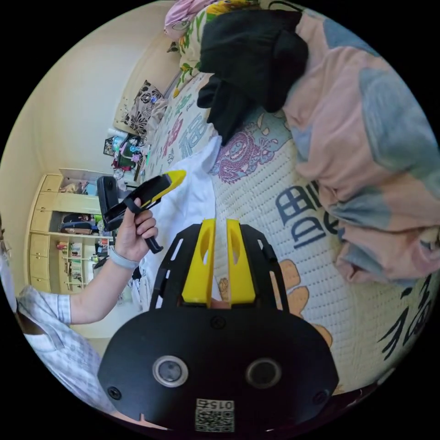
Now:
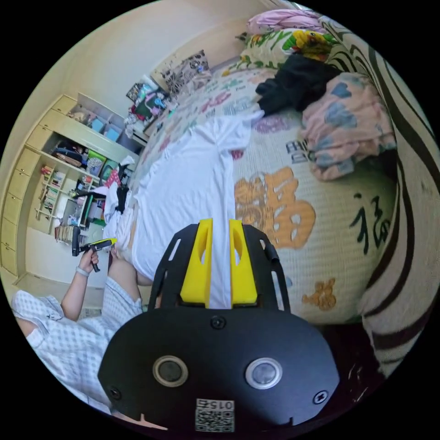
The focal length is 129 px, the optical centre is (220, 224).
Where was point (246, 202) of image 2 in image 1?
hidden
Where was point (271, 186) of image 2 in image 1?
hidden
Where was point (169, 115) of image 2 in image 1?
[146, 160]
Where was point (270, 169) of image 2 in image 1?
hidden
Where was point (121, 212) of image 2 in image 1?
[138, 280]
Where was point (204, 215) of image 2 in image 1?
hidden
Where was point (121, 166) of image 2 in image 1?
hidden
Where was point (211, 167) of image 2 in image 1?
hidden
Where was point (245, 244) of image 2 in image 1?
moved
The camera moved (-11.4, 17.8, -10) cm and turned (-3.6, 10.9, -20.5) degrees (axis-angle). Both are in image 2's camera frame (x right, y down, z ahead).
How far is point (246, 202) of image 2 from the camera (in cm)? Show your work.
In image 1: hidden, so can't triangulate
Depth by eye ≈ 27.9 cm
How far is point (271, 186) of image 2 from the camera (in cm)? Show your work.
In image 1: hidden, so can't triangulate
Depth by eye ≈ 25.7 cm
